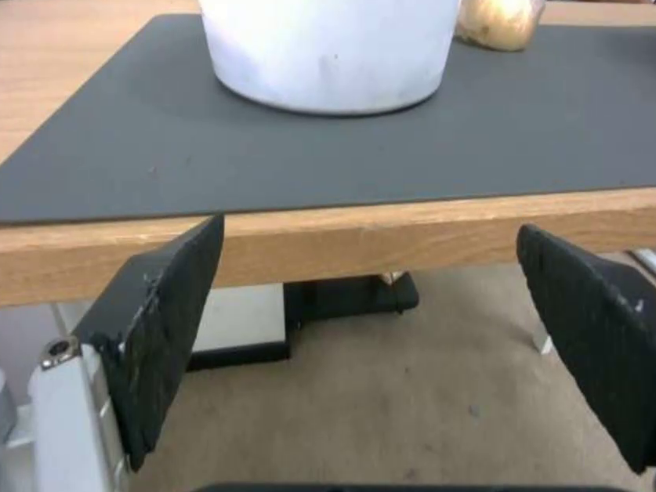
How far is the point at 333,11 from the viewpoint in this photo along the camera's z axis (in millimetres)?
241

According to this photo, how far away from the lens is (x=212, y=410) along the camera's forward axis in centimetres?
101.7

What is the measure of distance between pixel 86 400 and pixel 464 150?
0.736 feet

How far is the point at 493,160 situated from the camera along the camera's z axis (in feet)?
0.748

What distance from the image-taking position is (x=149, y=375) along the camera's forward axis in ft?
0.280

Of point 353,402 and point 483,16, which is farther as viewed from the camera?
point 353,402

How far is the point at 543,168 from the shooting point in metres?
0.223

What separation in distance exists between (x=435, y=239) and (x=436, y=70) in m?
0.154

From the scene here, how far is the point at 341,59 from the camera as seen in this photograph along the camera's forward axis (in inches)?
10.14

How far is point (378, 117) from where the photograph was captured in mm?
272

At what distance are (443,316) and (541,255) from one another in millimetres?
1220

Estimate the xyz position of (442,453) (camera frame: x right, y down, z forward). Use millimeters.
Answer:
(287, 389, 947)

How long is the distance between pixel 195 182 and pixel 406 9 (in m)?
0.167

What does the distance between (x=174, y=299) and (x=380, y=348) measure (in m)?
1.116

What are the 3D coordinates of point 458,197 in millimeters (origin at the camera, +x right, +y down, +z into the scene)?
(67, -19, 194)

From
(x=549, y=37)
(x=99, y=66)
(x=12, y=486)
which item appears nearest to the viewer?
(x=12, y=486)

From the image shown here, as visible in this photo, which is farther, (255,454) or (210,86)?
(255,454)

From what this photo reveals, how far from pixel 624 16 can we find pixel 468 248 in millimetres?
778

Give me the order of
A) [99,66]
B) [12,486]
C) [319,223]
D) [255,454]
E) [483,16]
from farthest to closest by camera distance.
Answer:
1. [255,454]
2. [483,16]
3. [99,66]
4. [319,223]
5. [12,486]

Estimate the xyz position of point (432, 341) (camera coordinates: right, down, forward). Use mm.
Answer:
(330, 225, 1197)

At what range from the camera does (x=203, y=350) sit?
1091 mm

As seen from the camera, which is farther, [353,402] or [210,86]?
[353,402]

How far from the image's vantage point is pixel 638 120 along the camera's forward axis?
0.294m
